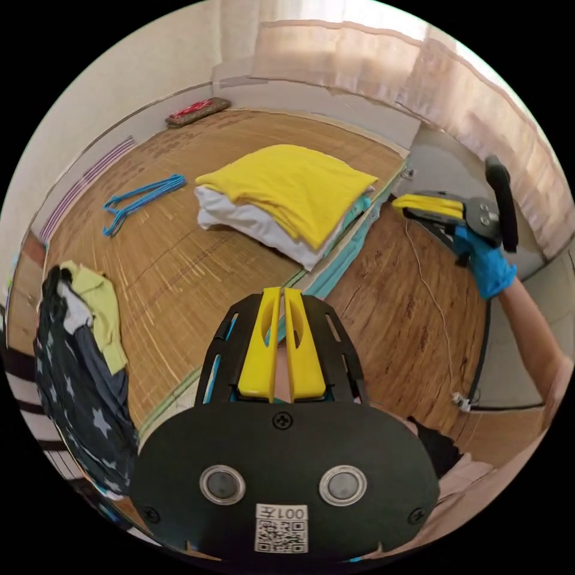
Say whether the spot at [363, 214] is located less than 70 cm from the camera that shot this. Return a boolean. true
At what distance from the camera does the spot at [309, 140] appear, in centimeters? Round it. It's about 62 cm away.
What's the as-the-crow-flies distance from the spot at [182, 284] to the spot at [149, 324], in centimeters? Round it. I get 12 cm.
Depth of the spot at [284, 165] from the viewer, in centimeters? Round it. 29 cm, roughly.
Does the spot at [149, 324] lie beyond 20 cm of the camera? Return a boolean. true
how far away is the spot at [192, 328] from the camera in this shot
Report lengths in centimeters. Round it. Somewhere near 29 cm.
